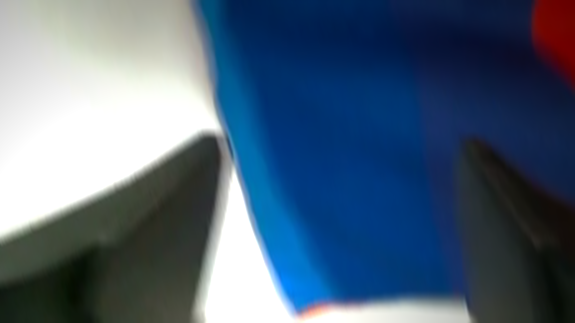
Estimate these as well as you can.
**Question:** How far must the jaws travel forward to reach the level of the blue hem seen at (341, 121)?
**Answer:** about 8.8 centimetres

